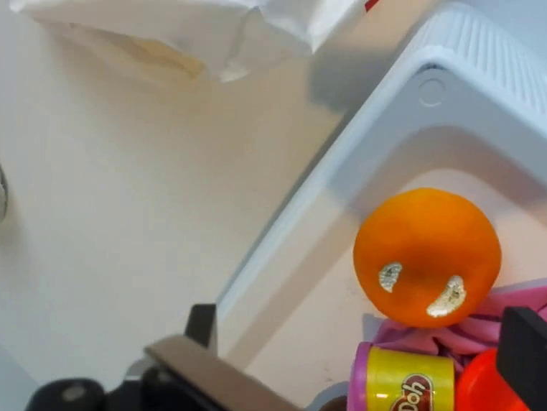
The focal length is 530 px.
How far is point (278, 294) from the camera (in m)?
0.367
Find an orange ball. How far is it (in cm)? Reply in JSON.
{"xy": [427, 254], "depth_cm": 26.3}
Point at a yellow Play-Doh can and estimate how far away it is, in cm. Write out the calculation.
Pixel: (412, 386)
Edge pixels: (364, 384), (454, 385)
Apparent size = sqrt((454 - 364)**2 + (385 - 384)**2) = 90 px
True size ~ 5.0 cm
Depth = focal length * true size / apparent size = 530 * 5.0 / 90 = 29.4 cm
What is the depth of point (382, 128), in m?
0.288
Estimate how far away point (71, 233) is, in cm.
63.8
